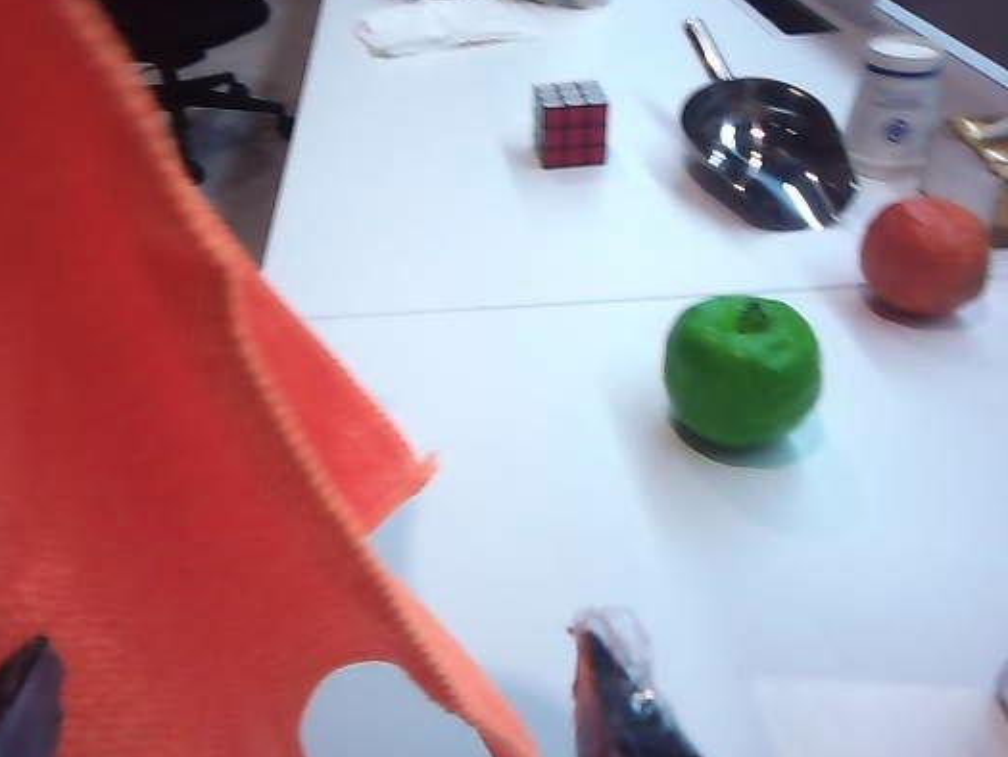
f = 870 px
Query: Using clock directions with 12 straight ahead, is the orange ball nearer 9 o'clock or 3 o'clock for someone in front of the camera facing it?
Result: 9 o'clock.
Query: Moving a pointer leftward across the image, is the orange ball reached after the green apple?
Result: No.
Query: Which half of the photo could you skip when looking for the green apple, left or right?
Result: Left.
